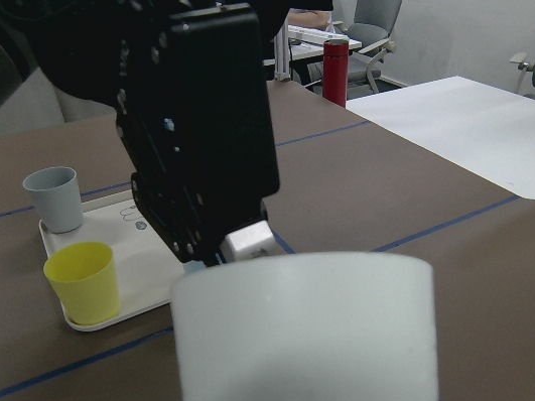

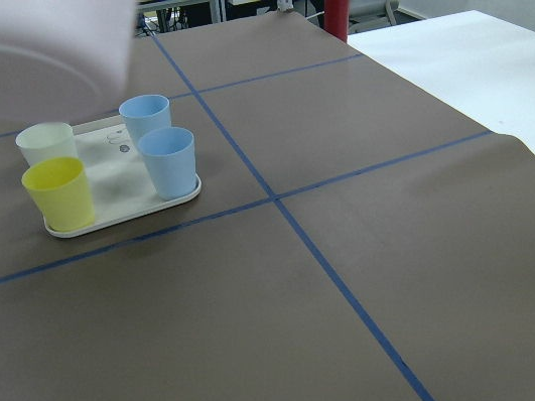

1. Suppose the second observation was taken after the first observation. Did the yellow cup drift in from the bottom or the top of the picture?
The bottom
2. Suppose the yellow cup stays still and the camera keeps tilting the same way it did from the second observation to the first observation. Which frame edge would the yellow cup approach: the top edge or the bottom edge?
The bottom edge
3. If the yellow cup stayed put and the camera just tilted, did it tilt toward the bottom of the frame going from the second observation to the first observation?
No
